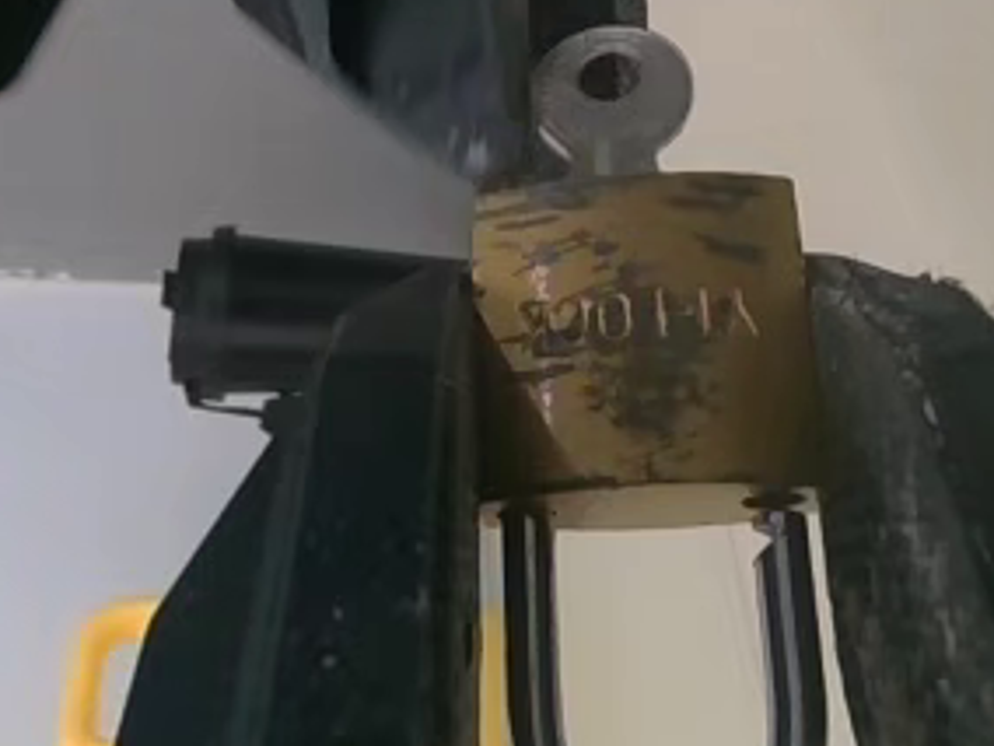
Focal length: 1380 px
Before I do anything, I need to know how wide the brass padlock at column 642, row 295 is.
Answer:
0.8 in.
